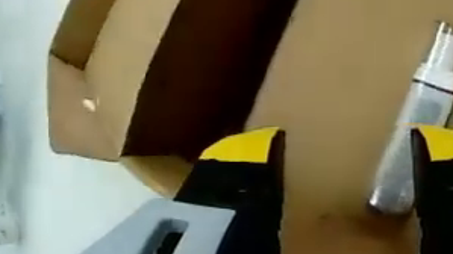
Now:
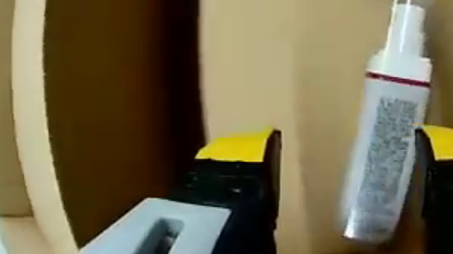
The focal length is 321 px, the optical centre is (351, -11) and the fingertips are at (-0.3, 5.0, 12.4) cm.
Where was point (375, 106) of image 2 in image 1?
[414, 103]
